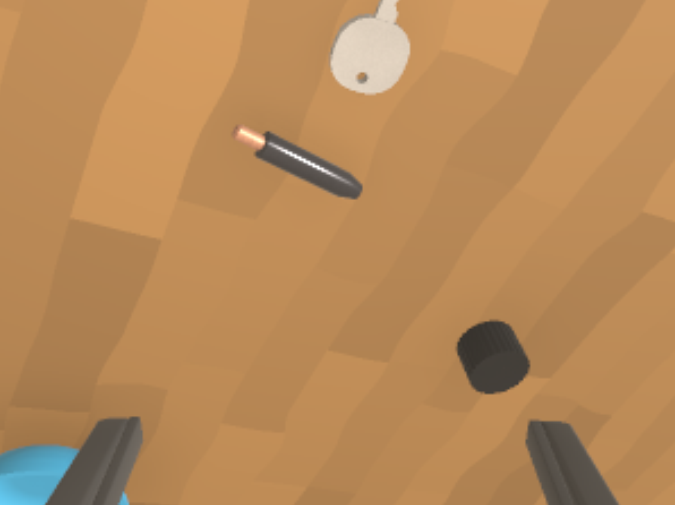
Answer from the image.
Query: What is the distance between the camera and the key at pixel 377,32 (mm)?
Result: 220 mm
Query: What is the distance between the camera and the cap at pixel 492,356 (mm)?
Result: 307 mm
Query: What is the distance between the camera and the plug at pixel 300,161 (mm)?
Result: 238 mm
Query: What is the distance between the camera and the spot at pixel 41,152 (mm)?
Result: 229 mm
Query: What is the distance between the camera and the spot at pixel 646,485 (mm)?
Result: 449 mm
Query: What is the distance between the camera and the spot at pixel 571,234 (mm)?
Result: 297 mm
